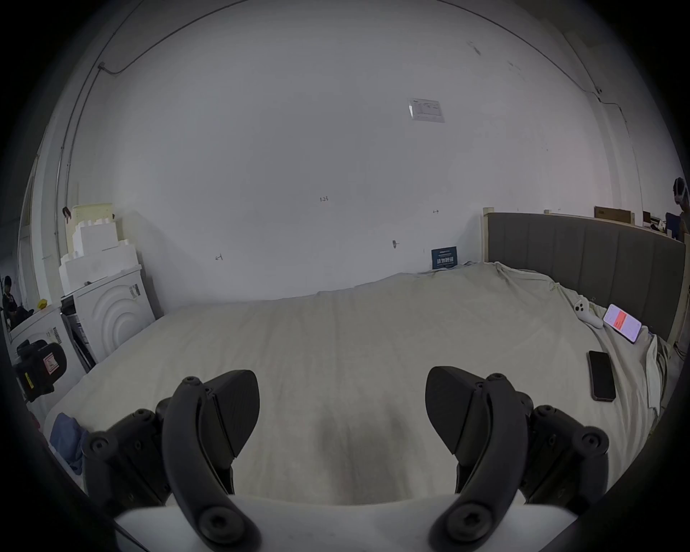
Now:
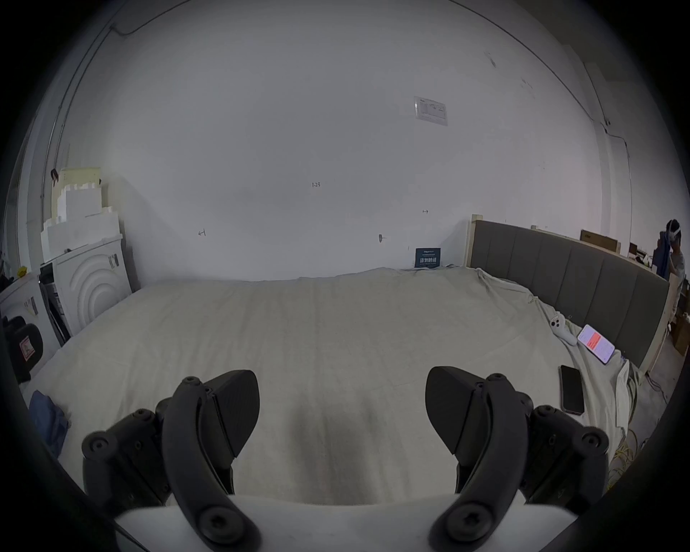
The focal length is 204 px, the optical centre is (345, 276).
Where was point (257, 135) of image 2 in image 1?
[260, 158]
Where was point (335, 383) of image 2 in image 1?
[357, 393]
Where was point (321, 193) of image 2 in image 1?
[330, 207]
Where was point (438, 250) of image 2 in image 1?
[454, 249]
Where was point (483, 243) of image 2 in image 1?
[498, 235]
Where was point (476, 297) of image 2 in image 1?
[496, 292]
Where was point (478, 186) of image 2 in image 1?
[485, 178]
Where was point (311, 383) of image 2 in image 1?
[333, 395]
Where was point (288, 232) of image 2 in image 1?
[302, 249]
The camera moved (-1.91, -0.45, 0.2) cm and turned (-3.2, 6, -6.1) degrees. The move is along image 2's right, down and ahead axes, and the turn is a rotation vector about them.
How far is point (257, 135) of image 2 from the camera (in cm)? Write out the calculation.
Same point in image 1: (260, 158)
Lens distortion: too large to triangulate
Estimated depth ≈ 81.0 cm
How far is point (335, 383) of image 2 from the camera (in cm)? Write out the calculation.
Same point in image 1: (357, 393)
Lens distortion: too large to triangulate
Estimated depth ≈ 37.7 cm
